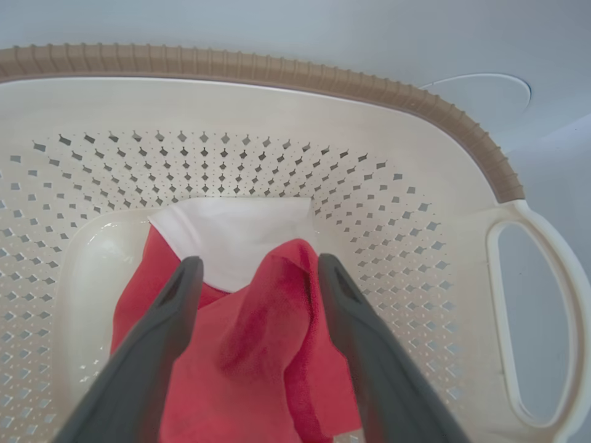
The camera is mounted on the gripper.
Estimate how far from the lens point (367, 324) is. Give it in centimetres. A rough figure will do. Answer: 8 centimetres
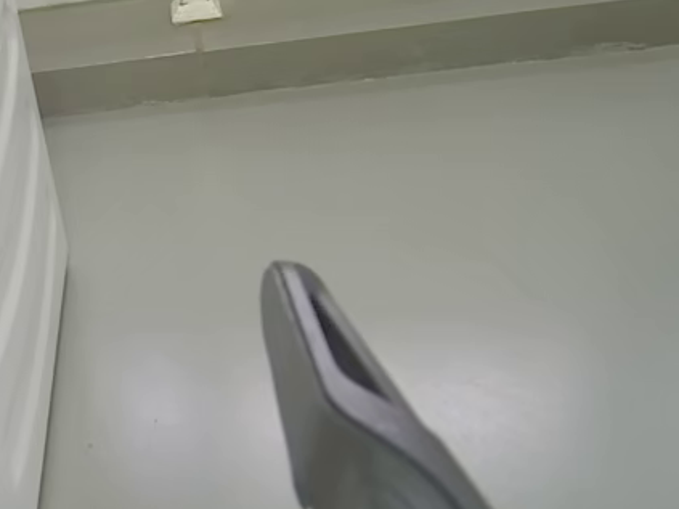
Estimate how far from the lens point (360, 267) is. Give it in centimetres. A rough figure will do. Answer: 83 centimetres
